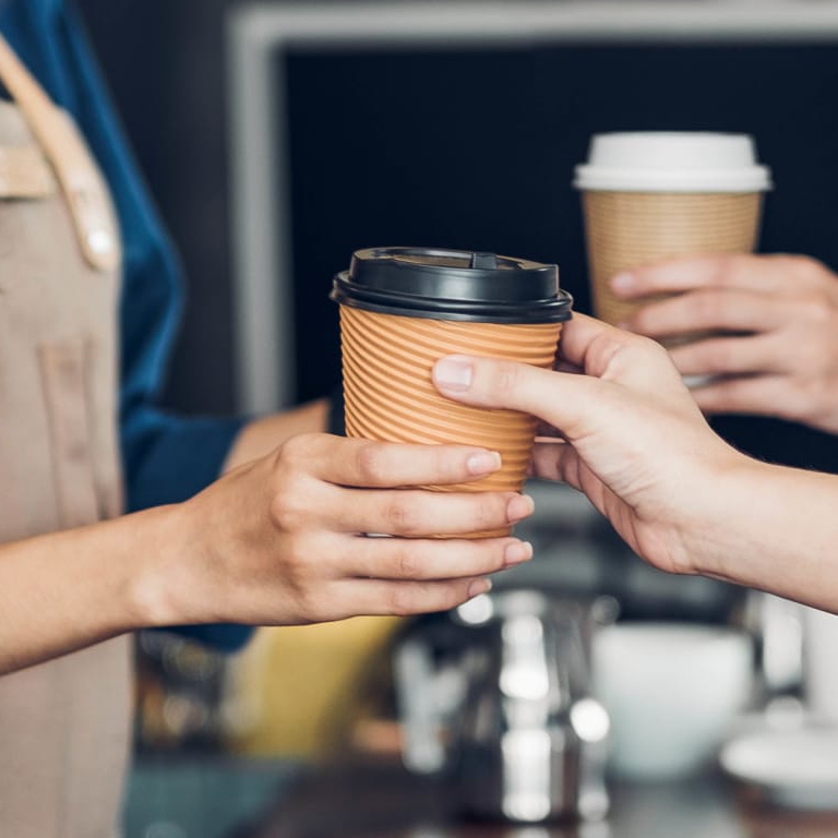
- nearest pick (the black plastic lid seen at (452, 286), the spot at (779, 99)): the black plastic lid seen at (452, 286)
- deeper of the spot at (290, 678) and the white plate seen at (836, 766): the spot at (290, 678)
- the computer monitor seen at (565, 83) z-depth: 1.90 m
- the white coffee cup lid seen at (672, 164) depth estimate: 1.29 m
